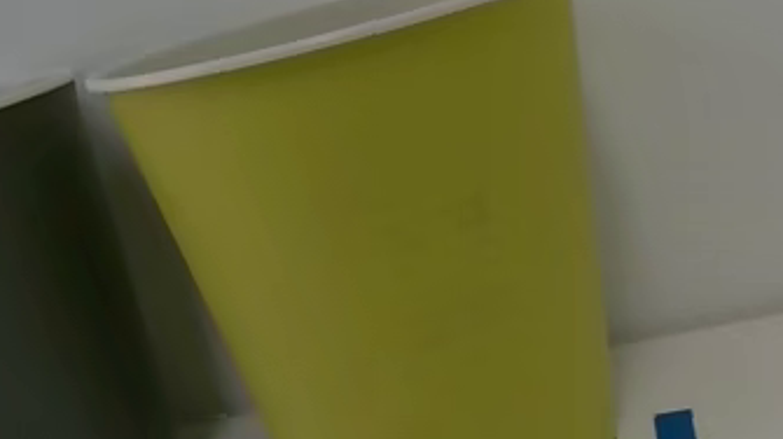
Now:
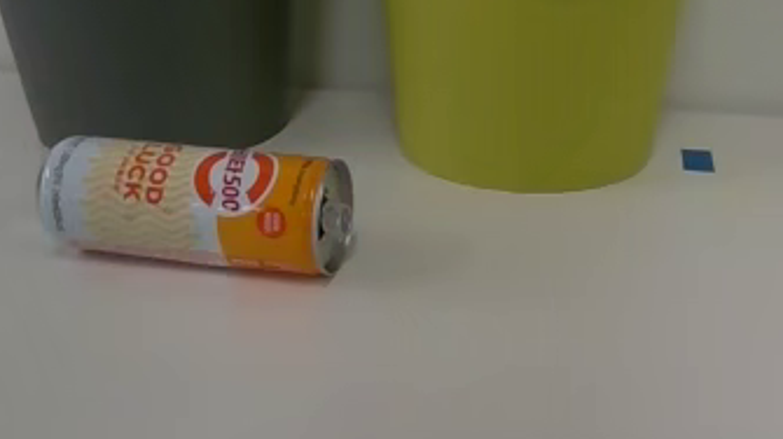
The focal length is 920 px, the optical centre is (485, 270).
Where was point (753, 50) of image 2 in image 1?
[713, 251]
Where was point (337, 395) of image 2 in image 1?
out of view
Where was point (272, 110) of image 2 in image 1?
out of view
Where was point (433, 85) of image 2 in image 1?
out of view
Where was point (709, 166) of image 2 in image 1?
out of view
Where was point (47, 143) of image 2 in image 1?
out of view
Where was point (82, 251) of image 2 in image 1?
out of view
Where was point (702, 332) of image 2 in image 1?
out of view
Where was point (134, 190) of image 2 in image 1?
out of view
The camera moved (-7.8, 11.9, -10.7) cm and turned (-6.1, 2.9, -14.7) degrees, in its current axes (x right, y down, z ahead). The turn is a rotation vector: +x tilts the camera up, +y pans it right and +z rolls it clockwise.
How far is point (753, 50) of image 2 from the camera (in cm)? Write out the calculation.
In image 1: (713, 251)
Lens distortion: small
Without the rotation = (713, 251) rotated by (6.1, -2.9, 14.7) degrees = (675, 207)
Parallax in y = 207 - 50 = 157 px
Pixels from centre = 207 - 270 = -63 px
Depth = (focal length * move down - pixels from centre * move ahead) / parallax = (920 * 11.9 - (-63) * (-10.7)) / 157 = (10948 - 674.1) / 157 = 10273.9 / 157 = 65.4 cm
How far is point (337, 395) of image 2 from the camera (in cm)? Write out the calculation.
In image 1: out of view, so can't triangulate
Depth ≈ 33.7 cm
